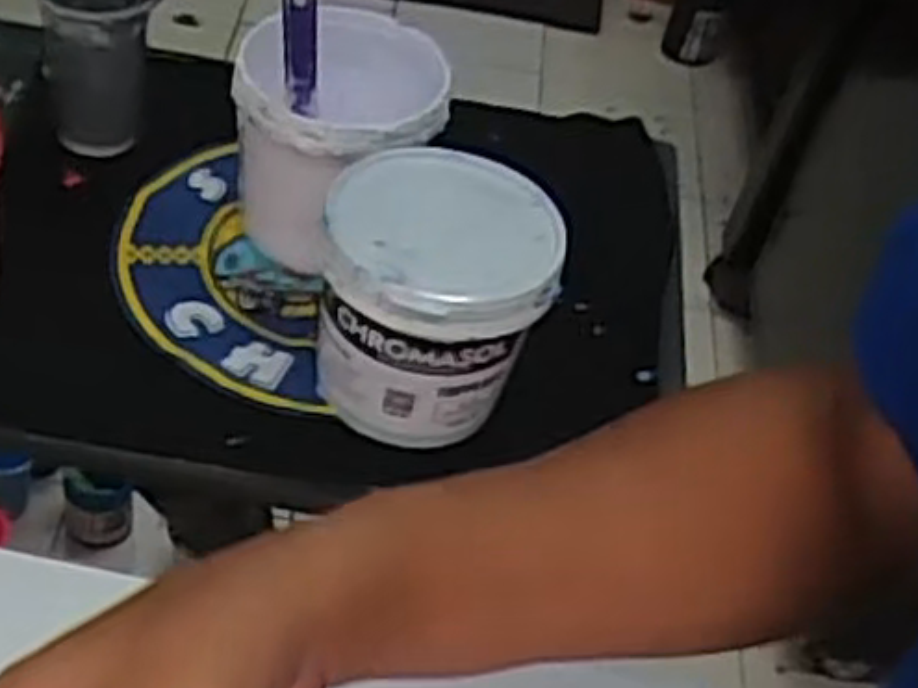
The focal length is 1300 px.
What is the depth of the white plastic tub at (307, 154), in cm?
80.4
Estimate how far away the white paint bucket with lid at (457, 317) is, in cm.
72.0
